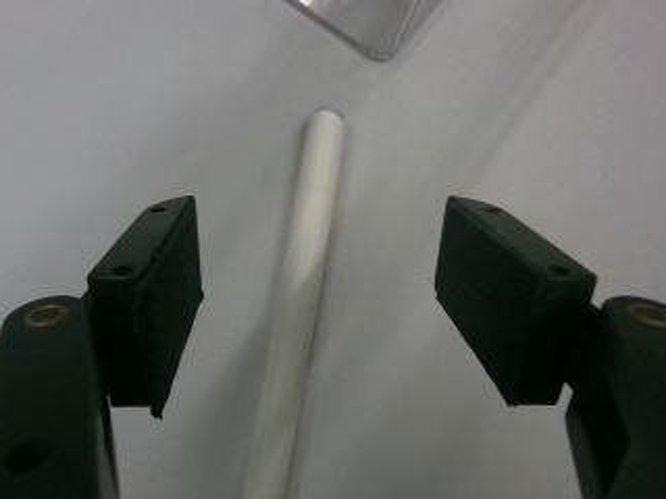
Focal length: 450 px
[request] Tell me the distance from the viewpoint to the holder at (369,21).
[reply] About 17.1 cm.
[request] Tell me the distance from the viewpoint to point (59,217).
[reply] About 14.8 cm.
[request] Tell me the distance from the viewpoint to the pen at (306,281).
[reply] About 14.4 cm.
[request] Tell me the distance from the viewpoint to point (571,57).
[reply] About 17.7 cm.
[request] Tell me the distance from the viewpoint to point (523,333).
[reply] About 8.1 cm.
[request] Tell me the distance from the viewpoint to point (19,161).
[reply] About 15.0 cm.
